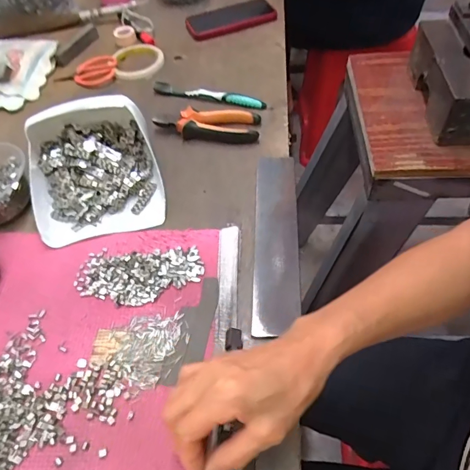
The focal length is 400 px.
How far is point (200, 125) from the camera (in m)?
0.570
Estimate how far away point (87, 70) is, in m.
0.680
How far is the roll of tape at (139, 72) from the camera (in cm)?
71.1
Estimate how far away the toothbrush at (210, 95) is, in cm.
62.6
